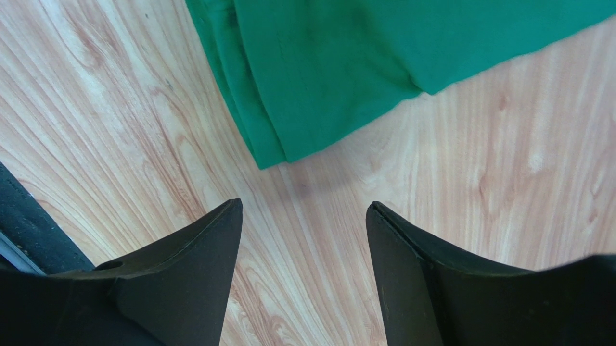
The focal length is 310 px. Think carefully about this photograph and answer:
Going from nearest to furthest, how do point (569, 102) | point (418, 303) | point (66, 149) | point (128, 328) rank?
point (128, 328) → point (418, 303) → point (66, 149) → point (569, 102)

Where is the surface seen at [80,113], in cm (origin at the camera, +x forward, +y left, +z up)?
(13.6, 9.9, 2.6)

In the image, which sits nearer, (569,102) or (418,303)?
(418,303)

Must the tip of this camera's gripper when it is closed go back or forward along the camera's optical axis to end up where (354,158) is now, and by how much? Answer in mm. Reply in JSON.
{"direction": "forward", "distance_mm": 34}

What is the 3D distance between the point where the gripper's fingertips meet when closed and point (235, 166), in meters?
0.044

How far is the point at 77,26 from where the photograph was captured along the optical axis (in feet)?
0.398

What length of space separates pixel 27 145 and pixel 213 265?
0.345 feet

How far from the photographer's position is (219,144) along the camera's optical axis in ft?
0.519

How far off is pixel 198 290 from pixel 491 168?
20.9 cm

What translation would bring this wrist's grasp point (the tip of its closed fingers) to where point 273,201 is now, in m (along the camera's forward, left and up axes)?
(0.033, 0.018, 0.000)

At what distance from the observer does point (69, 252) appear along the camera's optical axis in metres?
0.183

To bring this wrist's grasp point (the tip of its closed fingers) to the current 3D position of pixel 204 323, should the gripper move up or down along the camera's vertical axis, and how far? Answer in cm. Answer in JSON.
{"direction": "down", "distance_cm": 3.2}

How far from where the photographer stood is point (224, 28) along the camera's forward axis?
0.126 metres

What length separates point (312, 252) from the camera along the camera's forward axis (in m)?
0.209

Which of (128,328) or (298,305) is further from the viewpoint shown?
(298,305)

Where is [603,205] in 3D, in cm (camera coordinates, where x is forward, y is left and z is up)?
(27.4, -26.7, -3.0)

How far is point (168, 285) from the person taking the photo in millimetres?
73

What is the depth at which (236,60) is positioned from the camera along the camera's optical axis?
130 millimetres

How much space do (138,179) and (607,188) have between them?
35.9 centimetres

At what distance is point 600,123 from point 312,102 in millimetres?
227

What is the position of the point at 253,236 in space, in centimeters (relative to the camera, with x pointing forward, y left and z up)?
(19.1, 3.1, -4.0)

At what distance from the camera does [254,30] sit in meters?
0.125

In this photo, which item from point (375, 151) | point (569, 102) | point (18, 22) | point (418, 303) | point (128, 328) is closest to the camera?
point (128, 328)

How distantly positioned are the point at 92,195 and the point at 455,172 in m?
0.216

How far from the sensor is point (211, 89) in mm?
145

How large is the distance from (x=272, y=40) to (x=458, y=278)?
0.362 ft

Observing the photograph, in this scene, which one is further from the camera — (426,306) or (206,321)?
(206,321)
